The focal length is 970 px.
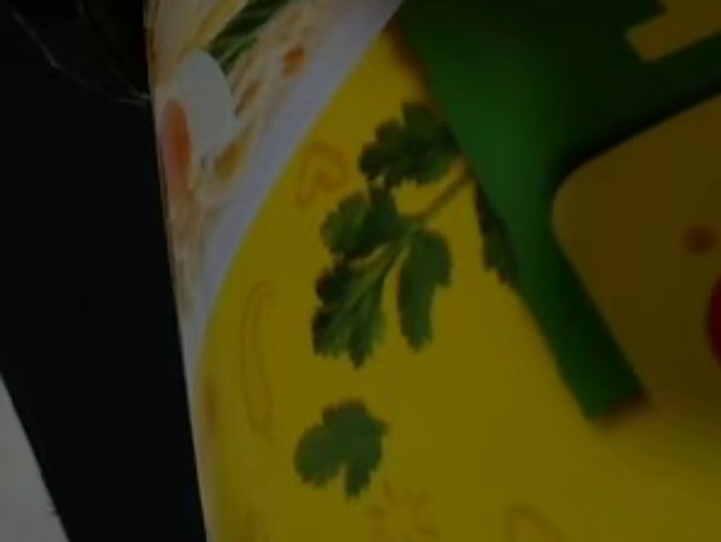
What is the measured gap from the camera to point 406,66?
6.1 cm

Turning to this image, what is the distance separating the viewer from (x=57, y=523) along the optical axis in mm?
649

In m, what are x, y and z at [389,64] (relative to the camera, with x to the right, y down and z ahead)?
(0.002, -0.013, 0.061)

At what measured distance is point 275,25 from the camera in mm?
66

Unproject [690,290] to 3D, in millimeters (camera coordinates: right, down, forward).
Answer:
(19, 1, 57)

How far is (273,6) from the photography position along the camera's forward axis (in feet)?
0.220

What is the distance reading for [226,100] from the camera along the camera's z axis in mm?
68

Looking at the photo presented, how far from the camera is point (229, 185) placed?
67 millimetres

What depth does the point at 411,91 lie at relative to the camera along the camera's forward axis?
0.199 ft

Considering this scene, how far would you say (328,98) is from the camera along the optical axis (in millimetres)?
62

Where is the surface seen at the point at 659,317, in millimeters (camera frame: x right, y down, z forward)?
(17, 3, 57)

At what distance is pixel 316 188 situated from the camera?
2.46 inches
